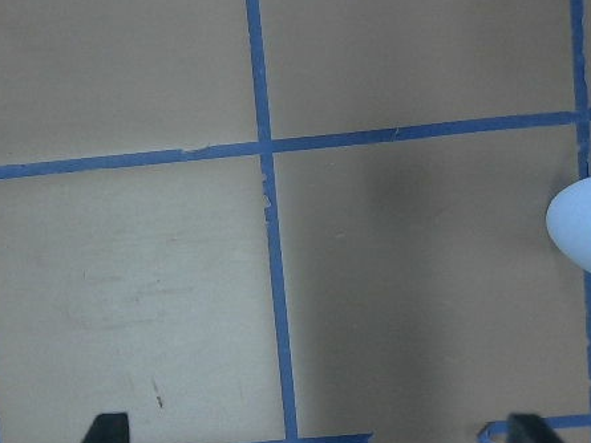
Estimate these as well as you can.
Estimate the distance from the camera to the surface at column 259, row 275. Report lengths in millimetres. 479 mm
At what distance from the camera does the surface at column 113, row 5 appear? Report lengths in millimetres. 453 mm
What is the direct line distance between the surface at column 306, row 159 and the surface at column 259, row 275? Report lengths in millimetres. 97 mm
Estimate the distance from the camera to the surface at column 253, row 308. Report lengths in millimetres. 482 mm
What's the straight distance from the surface at column 290, row 358 over to the surface at column 113, row 5? Report lengths in millimetres. 303 mm
Let me check the distance from the surface at column 380, row 200 to the surface at column 316, row 212. Report lengths in millimetres. 50 mm
